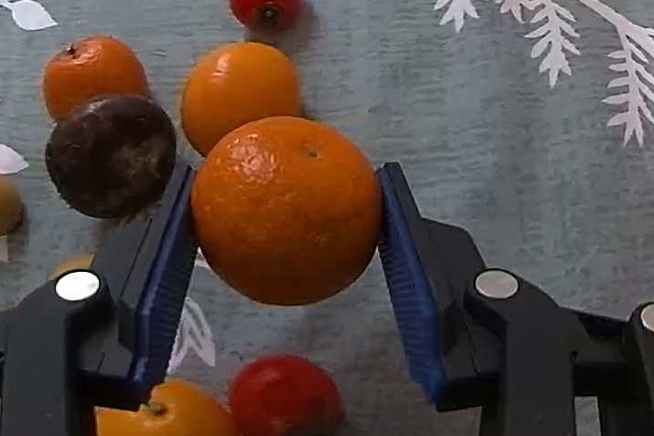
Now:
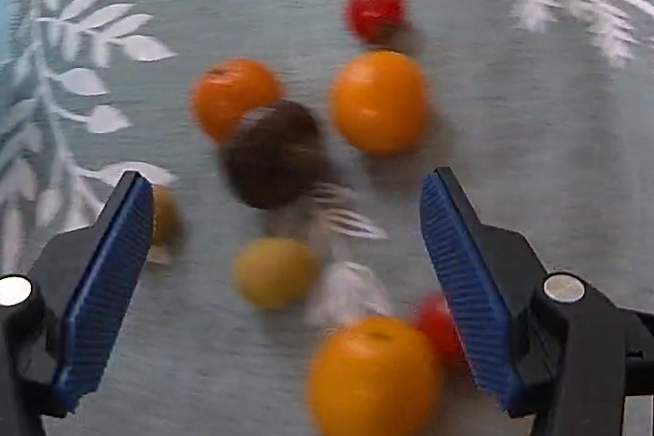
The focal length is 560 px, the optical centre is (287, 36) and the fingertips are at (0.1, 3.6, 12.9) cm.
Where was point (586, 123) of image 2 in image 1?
[500, 157]
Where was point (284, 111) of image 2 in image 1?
[118, 106]
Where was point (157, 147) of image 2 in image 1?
[17, 128]
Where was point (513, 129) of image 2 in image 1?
[405, 153]
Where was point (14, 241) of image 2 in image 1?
out of view
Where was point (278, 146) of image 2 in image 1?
[103, 148]
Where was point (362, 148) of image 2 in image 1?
[207, 158]
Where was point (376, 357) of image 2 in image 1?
[157, 433]
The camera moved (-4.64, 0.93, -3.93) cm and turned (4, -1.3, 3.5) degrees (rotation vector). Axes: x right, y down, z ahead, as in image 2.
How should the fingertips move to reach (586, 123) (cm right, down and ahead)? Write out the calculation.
Match in image 1: (500, 157)
Lens distortion: too large to triangulate
Depth by eye ≈ 19.2 cm
Right of the camera ≈ 11.5 cm
Down from the camera ≈ 3.4 cm
From the fingertips = (right, down, depth) − fingertips = (11.5, 3.4, 19.2) − (0.1, 3.6, 12.9) = (11.4, -0.2, 6.3) cm
Would closing now pinch that exact spot? no
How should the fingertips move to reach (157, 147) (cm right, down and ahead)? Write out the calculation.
Match in image 1: (17, 128)
Lens distortion: too large to triangulate
Depth by eye ≈ 25.7 cm
Right of the camera ≈ -6.2 cm
Down from the camera ≈ 5.3 cm
From the fingertips = (right, down, depth) − fingertips = (-6.2, 5.3, 25.7) − (0.1, 3.6, 12.9) = (-6.3, 1.7, 12.8) cm
Would closing now pinch that exact spot? no
